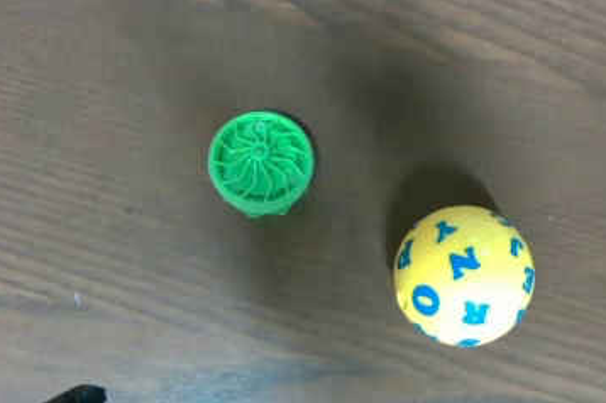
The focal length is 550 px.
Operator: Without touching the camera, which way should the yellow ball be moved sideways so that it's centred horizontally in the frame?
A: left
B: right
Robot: A
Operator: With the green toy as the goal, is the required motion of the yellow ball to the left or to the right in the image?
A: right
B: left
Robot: B
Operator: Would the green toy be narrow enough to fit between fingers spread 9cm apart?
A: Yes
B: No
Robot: A
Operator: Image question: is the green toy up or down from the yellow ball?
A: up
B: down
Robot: A
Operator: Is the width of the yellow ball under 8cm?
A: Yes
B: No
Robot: A
